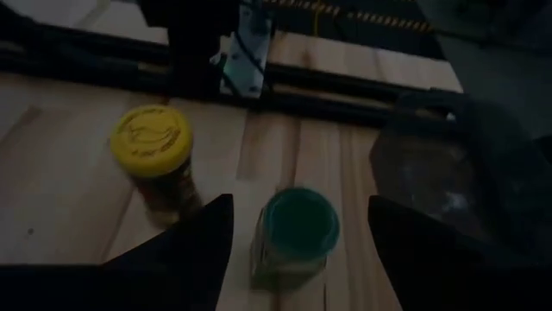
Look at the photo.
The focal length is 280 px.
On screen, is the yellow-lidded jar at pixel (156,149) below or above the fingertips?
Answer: above
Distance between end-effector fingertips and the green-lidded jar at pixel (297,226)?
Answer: 52 mm
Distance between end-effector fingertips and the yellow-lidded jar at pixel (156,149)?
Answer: 104 mm
